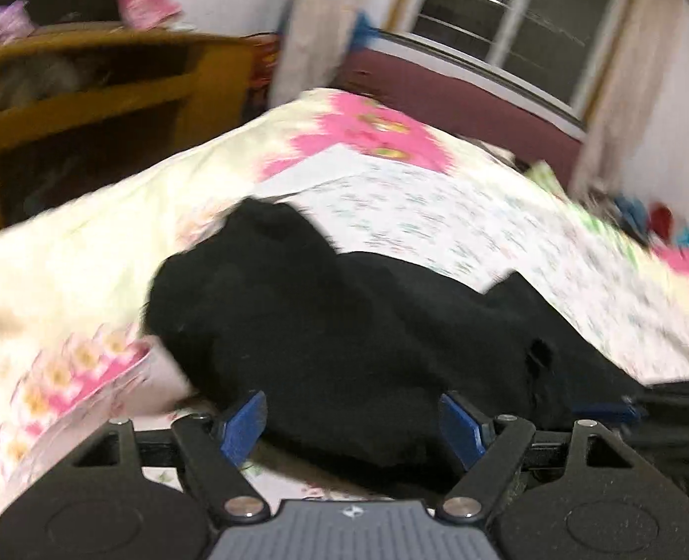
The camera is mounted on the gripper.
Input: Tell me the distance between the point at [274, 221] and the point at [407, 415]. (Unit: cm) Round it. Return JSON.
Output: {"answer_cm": 18}
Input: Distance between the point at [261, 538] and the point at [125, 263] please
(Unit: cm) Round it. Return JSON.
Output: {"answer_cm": 25}
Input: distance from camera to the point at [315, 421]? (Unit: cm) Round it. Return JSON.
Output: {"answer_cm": 17}
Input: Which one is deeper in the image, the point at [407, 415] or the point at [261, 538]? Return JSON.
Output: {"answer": "point at [407, 415]"}
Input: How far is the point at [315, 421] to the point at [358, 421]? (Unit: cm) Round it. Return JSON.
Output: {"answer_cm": 2}
